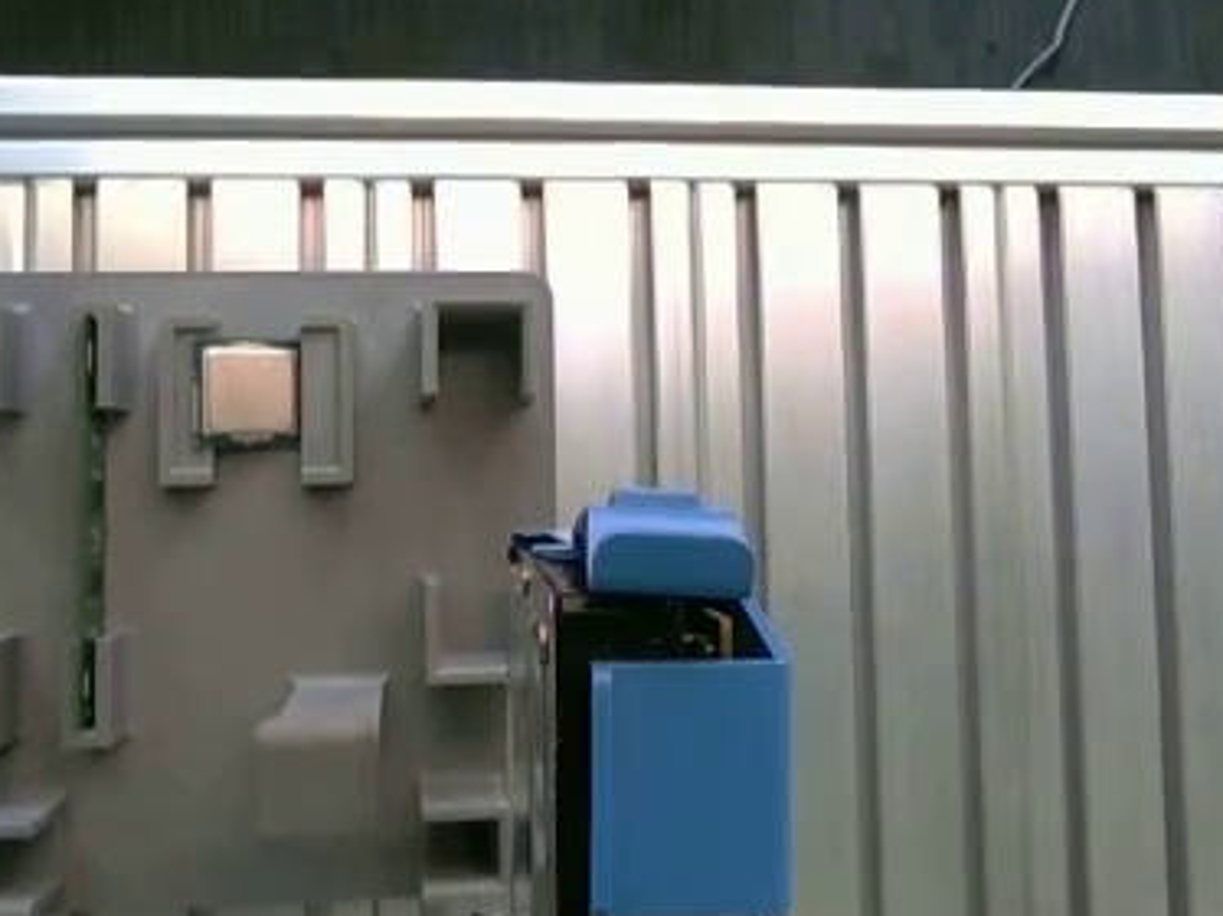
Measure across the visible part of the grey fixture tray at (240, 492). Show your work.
Physical size ≈ 21.4 cm
Edge pixels: (250, 276), (250, 901)
Size in pixels = 901 - 276 = 625 px
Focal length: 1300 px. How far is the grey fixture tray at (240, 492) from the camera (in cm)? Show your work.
Depth = focal length × physical size / size in pixels = 1300 × 21.4 / 625 = 44.5 cm
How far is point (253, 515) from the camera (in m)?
0.45
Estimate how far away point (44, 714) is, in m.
0.43
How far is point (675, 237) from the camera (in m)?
0.48
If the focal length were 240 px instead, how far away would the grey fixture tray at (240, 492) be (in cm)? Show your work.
Depth = focal length × physical size / size in pixels = 240 × 21.4 / 625 = 8.2 cm
